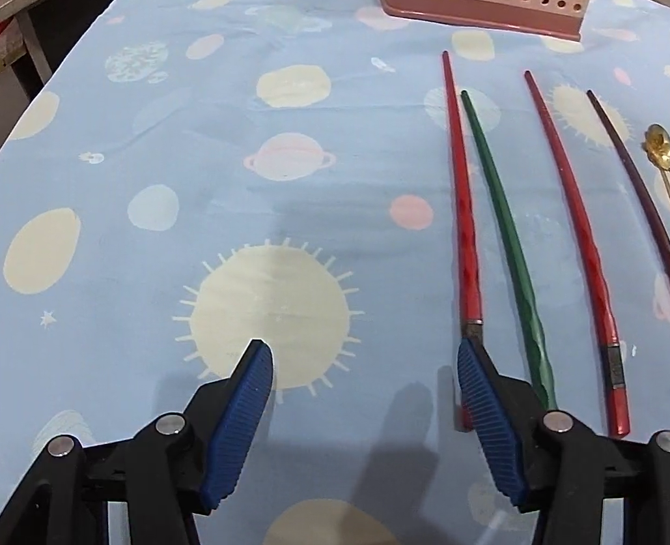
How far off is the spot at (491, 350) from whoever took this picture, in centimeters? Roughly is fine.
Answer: 14 centimeters
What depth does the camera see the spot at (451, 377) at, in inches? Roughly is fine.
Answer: 5 inches
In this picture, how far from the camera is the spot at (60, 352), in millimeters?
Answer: 142 millimeters
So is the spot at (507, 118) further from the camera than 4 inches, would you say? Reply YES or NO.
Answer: YES
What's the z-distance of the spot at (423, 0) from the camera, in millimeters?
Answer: 255 millimeters
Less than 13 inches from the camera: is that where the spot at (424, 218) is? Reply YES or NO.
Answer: YES
